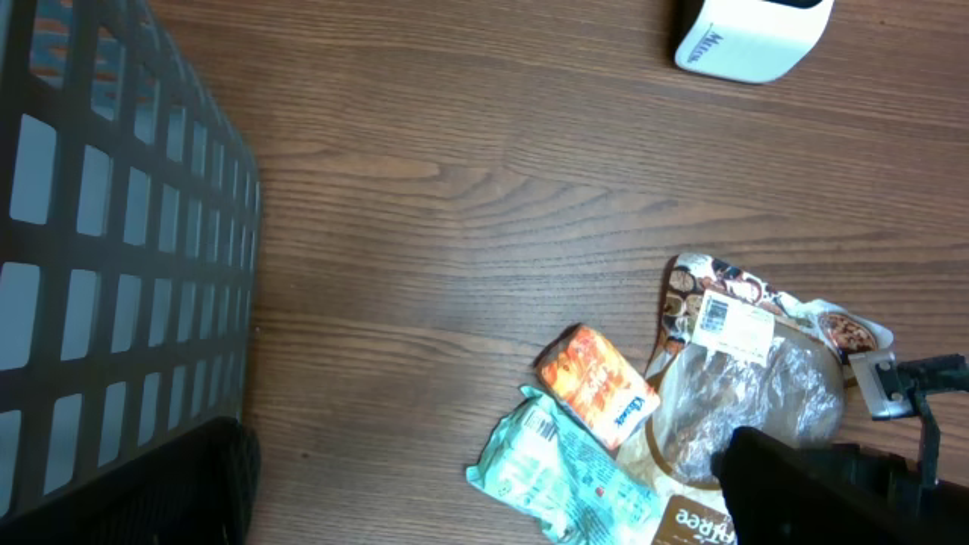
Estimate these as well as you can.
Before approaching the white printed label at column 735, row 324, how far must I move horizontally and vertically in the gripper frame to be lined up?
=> 17.4 centimetres right, then 11.0 centimetres down
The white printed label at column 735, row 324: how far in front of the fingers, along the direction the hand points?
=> About 22.1 centimetres
